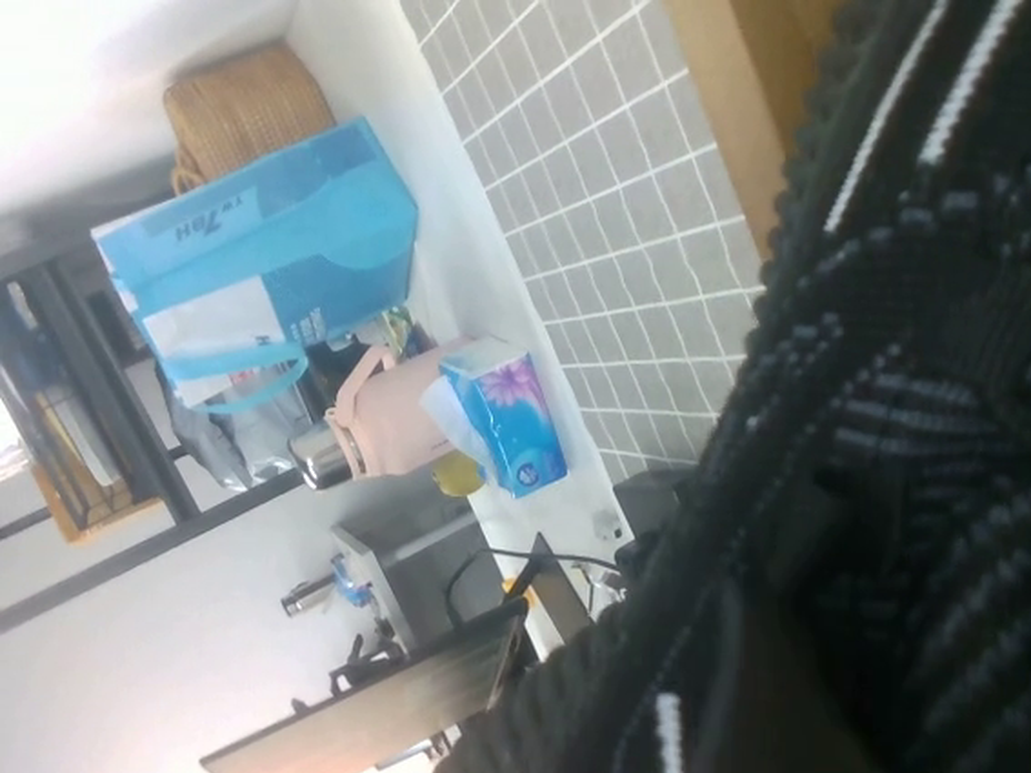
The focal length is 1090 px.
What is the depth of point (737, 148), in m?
0.324
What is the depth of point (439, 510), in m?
3.556
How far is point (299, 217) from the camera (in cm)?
111.0
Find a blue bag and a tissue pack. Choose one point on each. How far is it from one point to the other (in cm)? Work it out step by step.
Blue bag: pixel (255, 235), depth: about 110.0 cm
Tissue pack: pixel (500, 411), depth: about 103.0 cm
Difference across the image: about 30.7 cm
Depth difference = 110.0 - 103.0 = 7.0 cm
Total distance = sqrt(difference across the image^2 + depth difference^2) = sqrt(30.7^2 + 7.0^2) = 31.5 cm
